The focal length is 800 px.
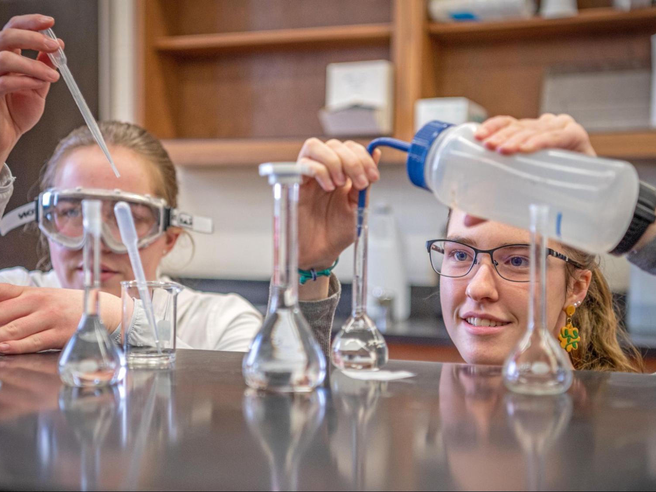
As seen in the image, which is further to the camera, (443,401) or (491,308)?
(491,308)

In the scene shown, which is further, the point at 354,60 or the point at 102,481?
the point at 354,60

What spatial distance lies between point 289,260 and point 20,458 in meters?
0.29

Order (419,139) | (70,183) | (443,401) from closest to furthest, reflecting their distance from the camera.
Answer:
(443,401) < (419,139) < (70,183)

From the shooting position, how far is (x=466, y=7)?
8.50 ft

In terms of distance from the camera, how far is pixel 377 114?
2.62 meters

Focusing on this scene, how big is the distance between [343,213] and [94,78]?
242 cm

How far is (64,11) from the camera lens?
2.80 m

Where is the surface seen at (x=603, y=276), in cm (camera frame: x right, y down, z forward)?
(53, 6, 155)

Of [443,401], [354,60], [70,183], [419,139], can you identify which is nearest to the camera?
[443,401]

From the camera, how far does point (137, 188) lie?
155 centimetres

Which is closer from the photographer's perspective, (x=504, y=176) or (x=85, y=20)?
(x=504, y=176)

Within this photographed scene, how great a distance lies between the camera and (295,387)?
2.23ft

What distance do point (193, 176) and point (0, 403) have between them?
106 inches

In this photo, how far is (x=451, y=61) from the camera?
2.86 meters

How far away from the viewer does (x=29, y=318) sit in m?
0.89

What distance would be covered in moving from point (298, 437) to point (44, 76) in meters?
0.62

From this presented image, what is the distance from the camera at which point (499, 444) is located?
0.52 m

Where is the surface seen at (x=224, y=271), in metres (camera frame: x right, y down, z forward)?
(-0.42, 0.10, 3.24)

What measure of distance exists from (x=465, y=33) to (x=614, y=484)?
2434 mm

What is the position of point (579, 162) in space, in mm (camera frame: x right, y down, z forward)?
(227, -76, 729)

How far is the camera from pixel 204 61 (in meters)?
3.20

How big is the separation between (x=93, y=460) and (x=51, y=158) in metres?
1.25
